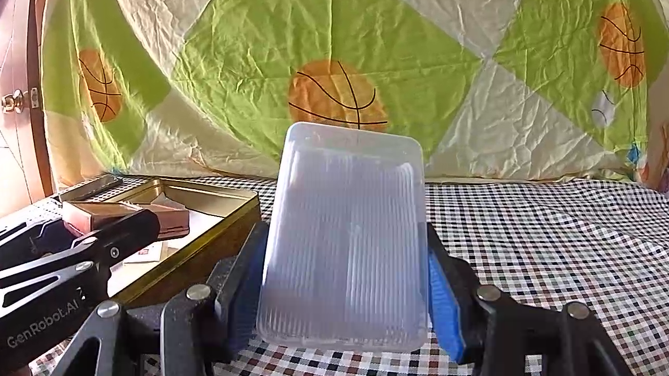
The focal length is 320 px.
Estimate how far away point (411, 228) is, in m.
0.101
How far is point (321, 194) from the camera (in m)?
0.104
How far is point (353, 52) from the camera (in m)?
0.471
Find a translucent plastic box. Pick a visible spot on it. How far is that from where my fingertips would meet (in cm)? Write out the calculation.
Where the fingertips would meet: at (343, 235), depth ≈ 12.9 cm
Translucent plastic box: at (344, 278), depth ≈ 9.2 cm
Ahead = object depth − fingertip depth = 9.2 − 12.9 = -3.7 cm
Right of the fingertips ≈ 0.0 cm
Down from the fingertips ≈ 0.4 cm
Straight-line distance = √(ahead² + right² + down²) = √((-3.7)² + 0.0² + 0.4²) = 3.7 cm
